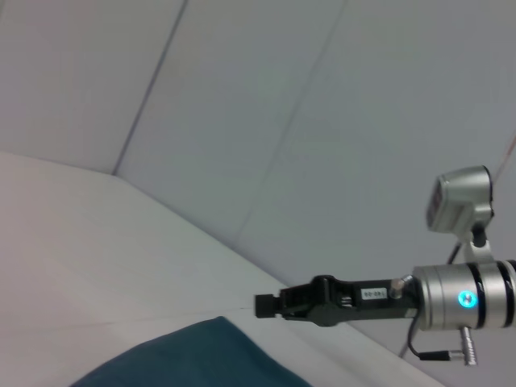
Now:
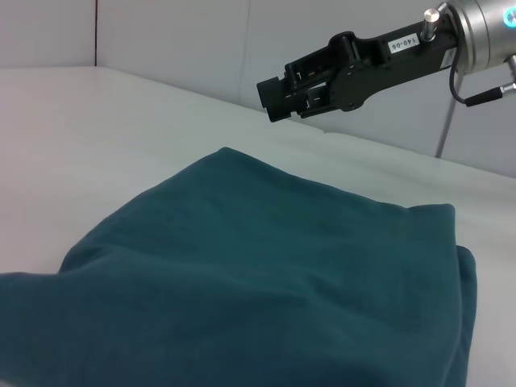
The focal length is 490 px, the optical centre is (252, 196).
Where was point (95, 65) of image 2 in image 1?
[114, 174]
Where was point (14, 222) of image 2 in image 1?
[24, 339]
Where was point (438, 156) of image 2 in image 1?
[401, 356]
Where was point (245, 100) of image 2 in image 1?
[240, 248]
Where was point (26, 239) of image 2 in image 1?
[31, 361]
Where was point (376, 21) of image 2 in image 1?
[372, 222]
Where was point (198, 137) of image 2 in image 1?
[193, 279]
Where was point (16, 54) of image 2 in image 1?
[49, 148]
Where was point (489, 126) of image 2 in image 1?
[451, 346]
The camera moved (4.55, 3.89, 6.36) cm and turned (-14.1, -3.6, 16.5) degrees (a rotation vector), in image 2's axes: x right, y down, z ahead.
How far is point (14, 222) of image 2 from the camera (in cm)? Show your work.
Same point in image 1: (24, 339)
Lens distortion: small
Without the rotation = (24, 339) rotated by (14.1, 3.6, -16.5) degrees = (100, 264)
Shift in x = 100 - 14 = 86 px
Pixels from centre = 100 - 252 = -152 px
Depth = (focal length * move right - pixels from centre * move ahead) / shift = (490 * 4.55 - (-152) * 6.36) / 86 = (2229.5 - (-966.72)) / 86 = 3196.22 / 86 = 37.2 cm
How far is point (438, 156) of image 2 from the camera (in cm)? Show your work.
Same point in image 1: (401, 356)
Lens distortion: small
Without the rotation = (401, 356) rotated by (14.1, 3.6, -16.5) degrees = (451, 182)
Shift in y = 182 - 156 = 26 px
Pixels from centre = 182 - 196 = -14 px
Depth = (focal length * move down - pixels from centre * move ahead) / shift = (490 * 3.89 - (-14) * 6.36) / 26 = (1906.1 - (-89.04)) / 26 = 1995.14 / 26 = 76.7 cm
